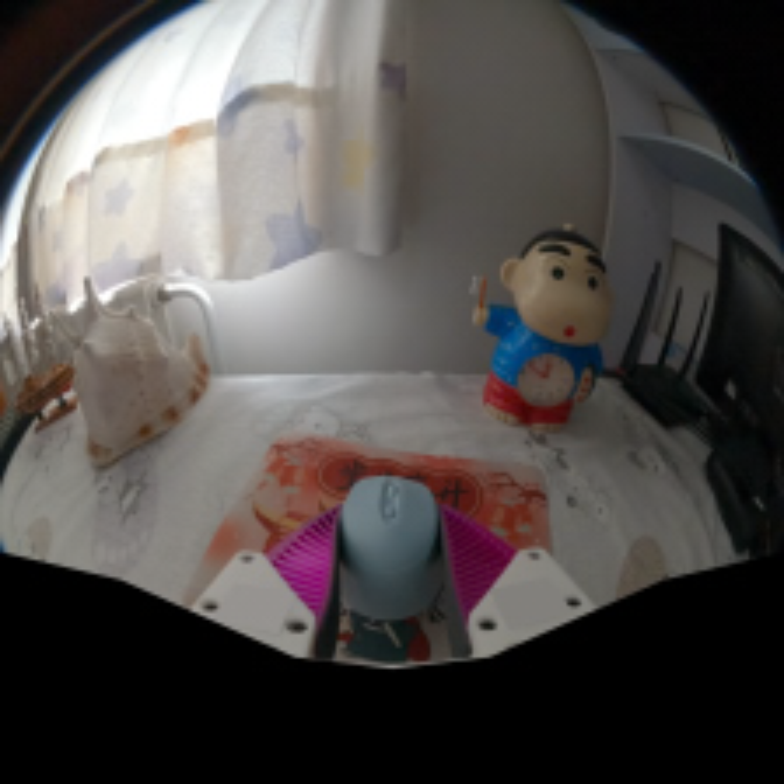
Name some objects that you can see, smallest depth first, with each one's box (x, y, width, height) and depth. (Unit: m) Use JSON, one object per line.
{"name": "red printed mat", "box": [186, 438, 364, 224], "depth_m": 0.246}
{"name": "cartoon boy figurine clock", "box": [472, 224, 140, 206], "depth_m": 0.276}
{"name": "white metal pipe", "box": [158, 280, 66, 94], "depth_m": 0.450}

